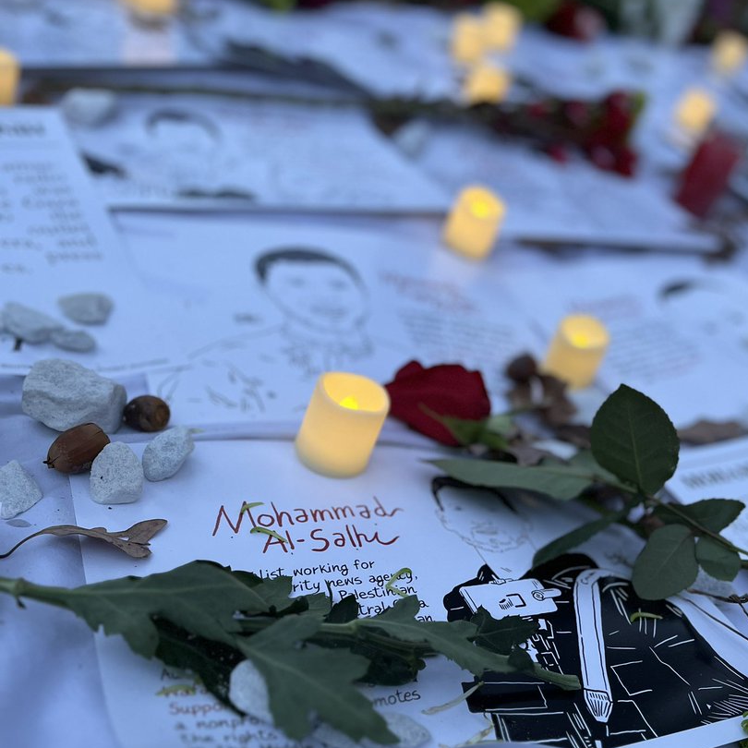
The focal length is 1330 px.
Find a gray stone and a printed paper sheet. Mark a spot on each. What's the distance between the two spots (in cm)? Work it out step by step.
Gray stone: at (394, 723), depth ≈ 47.5 cm
Printed paper sheet: at (449, 580), depth ≈ 54.3 cm
Offset in the image plane ≈ 5.3 cm
Depth offset = 54.3 - 47.5 = 6.8 cm
Straight-line distance = √(offset in the image plane² + depth offset²) = √(5.3² + 6.8²) = 8.6 cm
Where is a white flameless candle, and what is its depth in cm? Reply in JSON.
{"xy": [342, 424], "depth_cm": 56.0}
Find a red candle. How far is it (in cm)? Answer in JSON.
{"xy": [708, 172], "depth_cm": 91.9}
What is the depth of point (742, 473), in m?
0.659
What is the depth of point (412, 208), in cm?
79.2
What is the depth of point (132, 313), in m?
0.619
